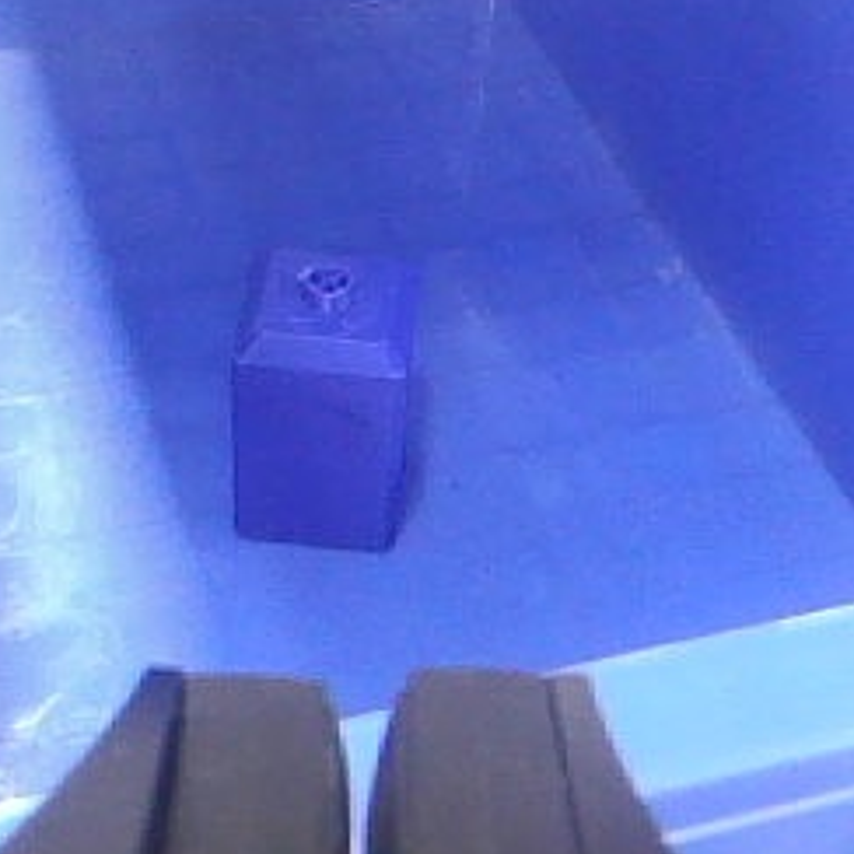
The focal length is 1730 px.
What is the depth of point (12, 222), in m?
0.583
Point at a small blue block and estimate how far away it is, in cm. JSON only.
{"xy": [323, 355], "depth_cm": 43.1}
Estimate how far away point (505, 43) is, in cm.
66.5
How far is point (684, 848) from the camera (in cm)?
27.0
